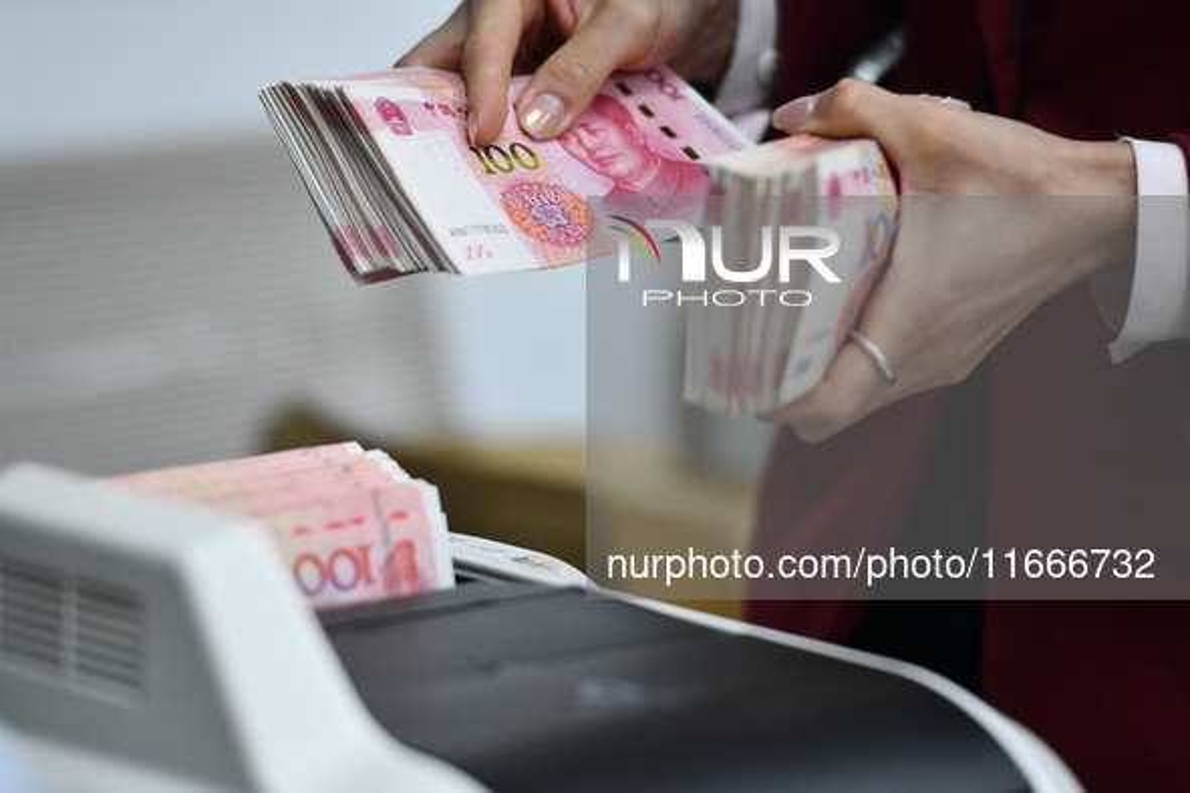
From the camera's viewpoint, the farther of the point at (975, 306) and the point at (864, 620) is the point at (864, 620).
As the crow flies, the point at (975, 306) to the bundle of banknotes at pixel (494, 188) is 174 millimeters.
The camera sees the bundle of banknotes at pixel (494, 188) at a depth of 677 millimeters.
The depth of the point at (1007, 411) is 647 millimeters.
